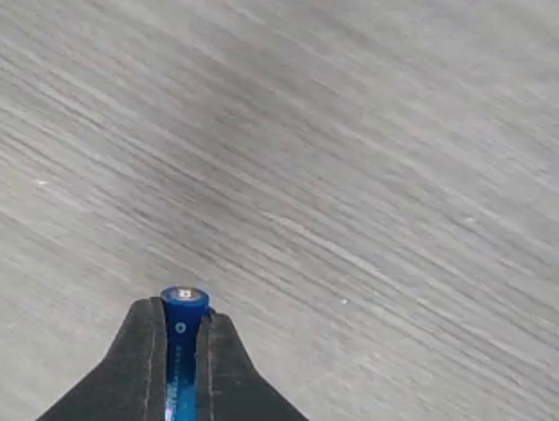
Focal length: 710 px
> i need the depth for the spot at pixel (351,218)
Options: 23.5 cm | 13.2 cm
23.5 cm
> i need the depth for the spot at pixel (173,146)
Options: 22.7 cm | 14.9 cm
22.7 cm
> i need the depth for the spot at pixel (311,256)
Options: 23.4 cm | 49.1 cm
23.4 cm
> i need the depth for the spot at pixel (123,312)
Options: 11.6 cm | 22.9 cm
22.9 cm
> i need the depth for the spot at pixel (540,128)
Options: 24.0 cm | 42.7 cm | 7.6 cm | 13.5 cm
24.0 cm
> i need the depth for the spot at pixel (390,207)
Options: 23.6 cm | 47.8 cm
23.6 cm
